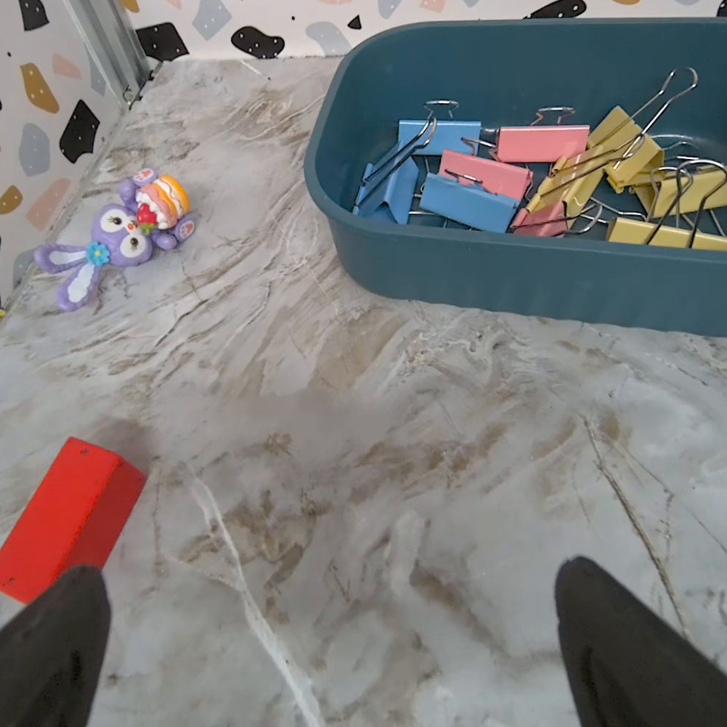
**To crop the red block at (70, 519) out of this picture while leaving the binder clips at (547, 179) in, which edge, left or right, should the crop come from?**
Left

**If the binder clips at (547, 179) and the red block at (70, 519) traded places, would the red block at (70, 519) end up to the right or left of the binder clips at (547, 179)?**
Right

**Would the red block at (70, 519) take up less of the picture if it were relocated to the binder clips at (547, 179)'s position?**
Yes

**If a second camera were placed far out along the first camera's view direction, facing back at it, which object would it see as more distant, the binder clips at (547, 179) or the red block at (70, 519)?**
The red block

